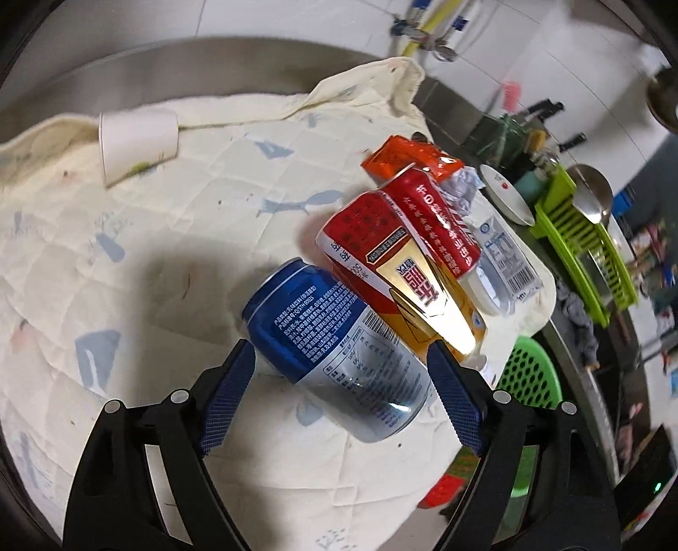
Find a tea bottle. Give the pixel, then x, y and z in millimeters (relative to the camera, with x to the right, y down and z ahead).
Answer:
(407, 288), at (44, 10, 169)

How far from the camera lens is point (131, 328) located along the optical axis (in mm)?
135

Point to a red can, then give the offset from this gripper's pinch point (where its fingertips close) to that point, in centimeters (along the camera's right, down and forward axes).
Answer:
(441, 225), offset (8.4, -7.5, 7.5)

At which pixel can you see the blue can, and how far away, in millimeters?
[339, 352], 125 millimeters

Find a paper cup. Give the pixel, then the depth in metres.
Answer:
[136, 140], 0.158 metres

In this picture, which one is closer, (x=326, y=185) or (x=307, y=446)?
(x=307, y=446)

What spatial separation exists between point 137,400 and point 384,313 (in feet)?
0.589

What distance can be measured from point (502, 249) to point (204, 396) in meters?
0.330

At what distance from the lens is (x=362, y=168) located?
326 mm

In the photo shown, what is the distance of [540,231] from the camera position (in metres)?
0.500

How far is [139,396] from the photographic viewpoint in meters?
0.117

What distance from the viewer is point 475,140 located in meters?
0.611

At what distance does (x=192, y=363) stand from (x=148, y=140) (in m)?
0.200

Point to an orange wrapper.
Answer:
(407, 159)

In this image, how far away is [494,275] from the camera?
28.9 cm

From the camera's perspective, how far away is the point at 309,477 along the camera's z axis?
0.134 metres

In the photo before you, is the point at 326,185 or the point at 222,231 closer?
the point at 222,231

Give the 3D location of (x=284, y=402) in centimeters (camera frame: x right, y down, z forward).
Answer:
(-3.8, 8.5, 15.6)

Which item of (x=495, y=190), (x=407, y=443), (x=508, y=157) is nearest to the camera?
(x=407, y=443)

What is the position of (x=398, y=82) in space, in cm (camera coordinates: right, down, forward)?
(11.6, -38.4, 41.5)

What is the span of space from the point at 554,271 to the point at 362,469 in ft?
1.983

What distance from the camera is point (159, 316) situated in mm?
149
